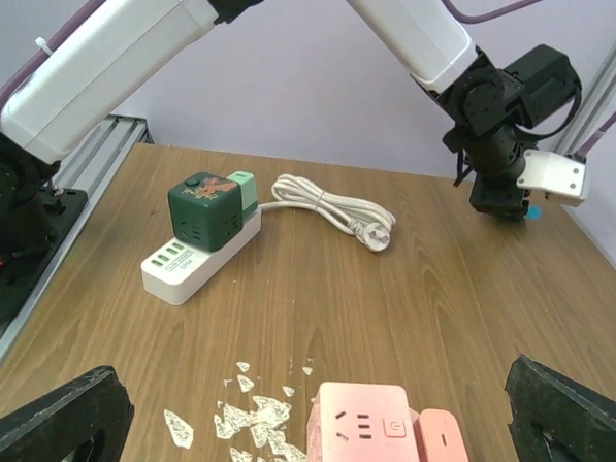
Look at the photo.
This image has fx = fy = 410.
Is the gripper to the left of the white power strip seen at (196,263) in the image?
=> No.
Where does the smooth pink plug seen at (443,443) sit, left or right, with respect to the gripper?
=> Right.
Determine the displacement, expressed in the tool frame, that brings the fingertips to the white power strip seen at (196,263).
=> Left 0.121 m, down 0.120 m and forward 0.286 m.
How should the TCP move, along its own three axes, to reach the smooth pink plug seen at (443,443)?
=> Right 0.083 m, down 0.161 m and forward 0.109 m.
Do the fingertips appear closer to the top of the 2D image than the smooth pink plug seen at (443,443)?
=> Yes.
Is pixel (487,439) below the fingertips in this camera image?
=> Yes.
